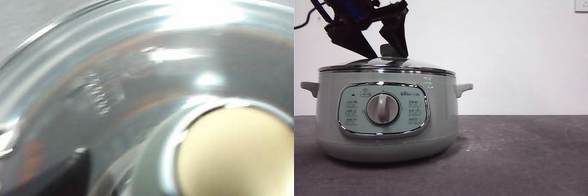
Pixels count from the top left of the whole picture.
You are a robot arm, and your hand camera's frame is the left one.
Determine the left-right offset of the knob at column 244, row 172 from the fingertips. 13 millimeters right
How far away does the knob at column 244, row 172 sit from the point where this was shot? around 111 millimeters
